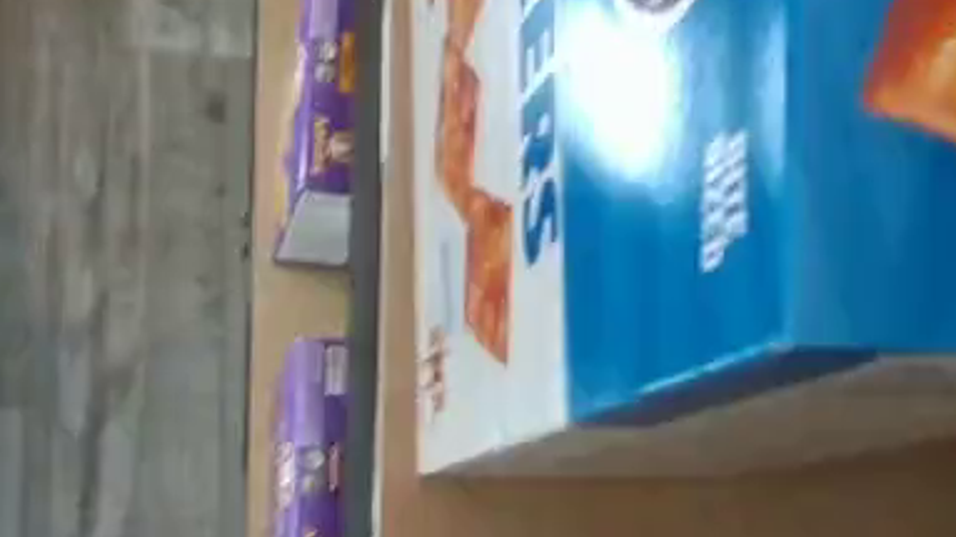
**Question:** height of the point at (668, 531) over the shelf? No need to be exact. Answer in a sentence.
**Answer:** Its height is 0 cm.

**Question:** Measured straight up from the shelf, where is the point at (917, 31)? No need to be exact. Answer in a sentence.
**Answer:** Its height is 22 cm.

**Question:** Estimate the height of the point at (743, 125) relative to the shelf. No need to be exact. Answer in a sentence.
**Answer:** Its height is 20 cm.

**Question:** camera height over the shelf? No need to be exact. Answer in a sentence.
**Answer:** The camera is at 33 cm.

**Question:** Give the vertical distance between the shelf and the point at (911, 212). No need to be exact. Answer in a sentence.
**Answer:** It's 22 cm up.

